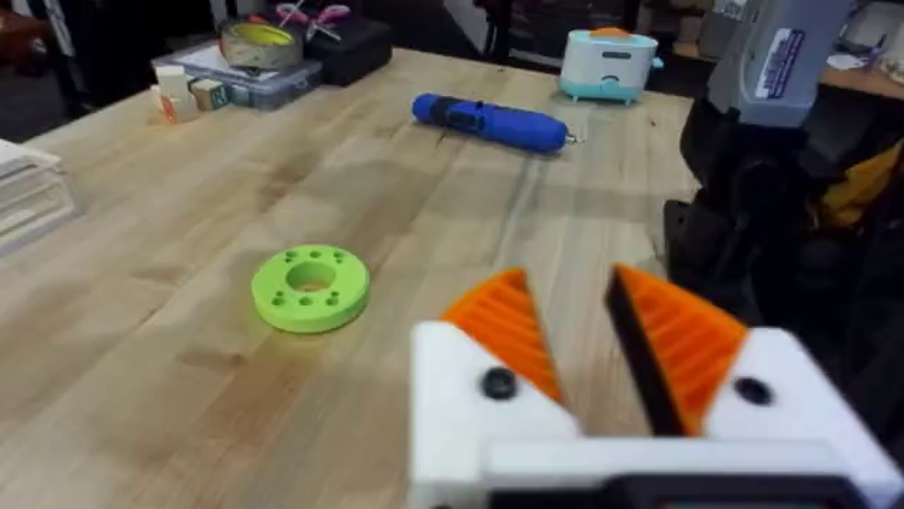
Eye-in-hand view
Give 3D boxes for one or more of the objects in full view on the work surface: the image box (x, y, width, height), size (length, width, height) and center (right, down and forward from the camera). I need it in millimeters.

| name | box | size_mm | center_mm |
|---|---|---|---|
| green plastic ring | [251, 245, 118, 89] | [83, 82, 21] | [-109, 29, 399] |

